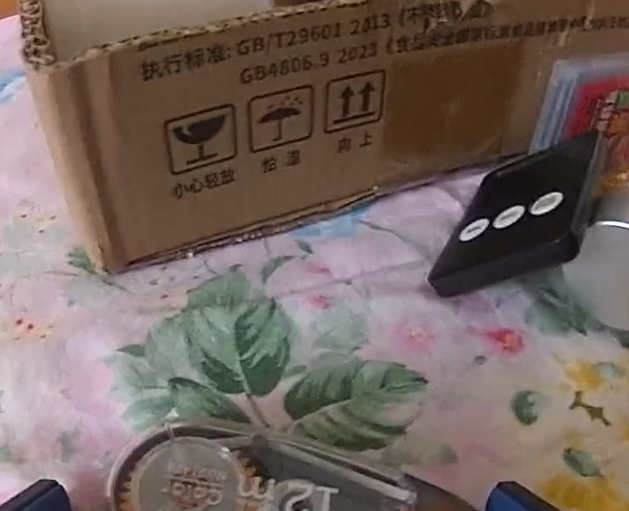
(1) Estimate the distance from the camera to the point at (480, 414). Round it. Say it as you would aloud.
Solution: seventeen centimetres
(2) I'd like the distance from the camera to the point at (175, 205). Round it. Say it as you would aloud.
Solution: nineteen centimetres
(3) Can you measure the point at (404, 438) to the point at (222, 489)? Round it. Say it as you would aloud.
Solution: five centimetres
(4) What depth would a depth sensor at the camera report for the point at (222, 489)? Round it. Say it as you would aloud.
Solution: fourteen centimetres
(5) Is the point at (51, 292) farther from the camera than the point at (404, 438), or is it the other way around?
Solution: the point at (51, 292)
